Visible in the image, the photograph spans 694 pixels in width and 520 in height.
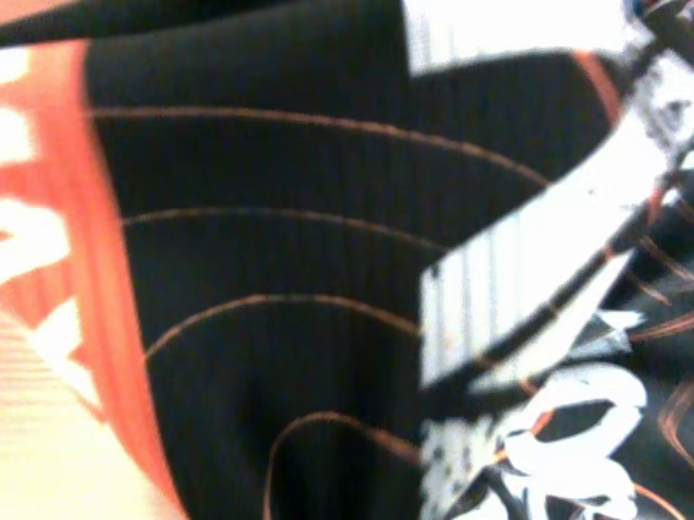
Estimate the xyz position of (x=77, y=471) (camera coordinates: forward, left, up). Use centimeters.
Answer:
(14.2, 8.5, -6.7)

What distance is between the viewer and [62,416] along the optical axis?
0.437 feet

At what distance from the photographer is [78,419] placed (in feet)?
0.440

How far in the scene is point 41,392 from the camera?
129 mm

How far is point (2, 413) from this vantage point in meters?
0.130

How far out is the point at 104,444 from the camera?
5.47 inches

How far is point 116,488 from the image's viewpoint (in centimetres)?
14.7

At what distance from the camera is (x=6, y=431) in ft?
0.436

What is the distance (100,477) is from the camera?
14.4cm

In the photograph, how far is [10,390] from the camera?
0.418 ft

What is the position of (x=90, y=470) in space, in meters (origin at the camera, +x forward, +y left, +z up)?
(0.143, 0.081, -0.067)

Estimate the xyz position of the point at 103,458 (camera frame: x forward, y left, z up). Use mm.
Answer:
(141, 76, -62)
